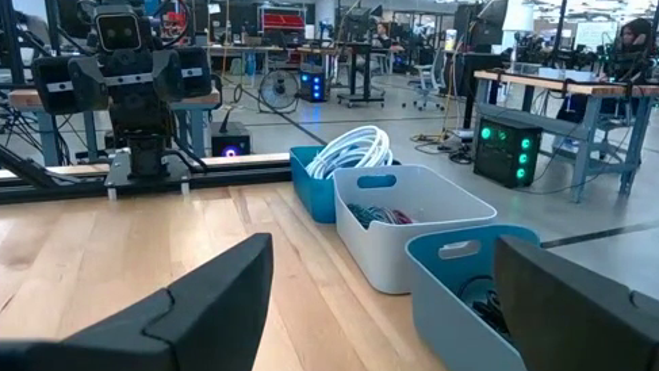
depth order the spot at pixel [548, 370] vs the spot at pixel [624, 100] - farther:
the spot at pixel [624, 100]
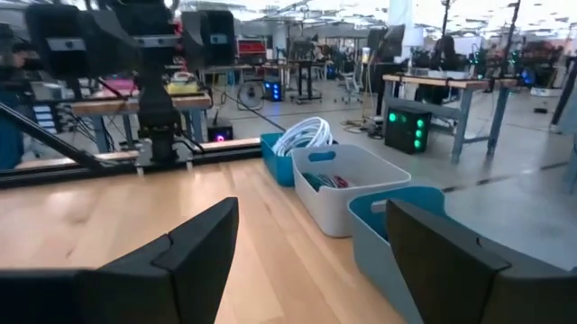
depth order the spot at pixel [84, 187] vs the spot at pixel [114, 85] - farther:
the spot at pixel [114, 85]
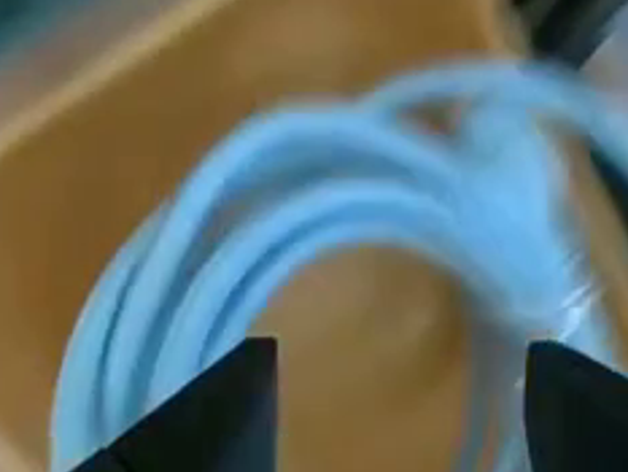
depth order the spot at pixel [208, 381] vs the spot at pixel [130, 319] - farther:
the spot at pixel [130, 319]
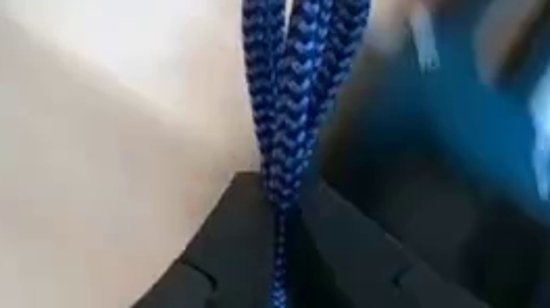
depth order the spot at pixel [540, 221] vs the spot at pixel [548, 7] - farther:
the spot at pixel [548, 7]
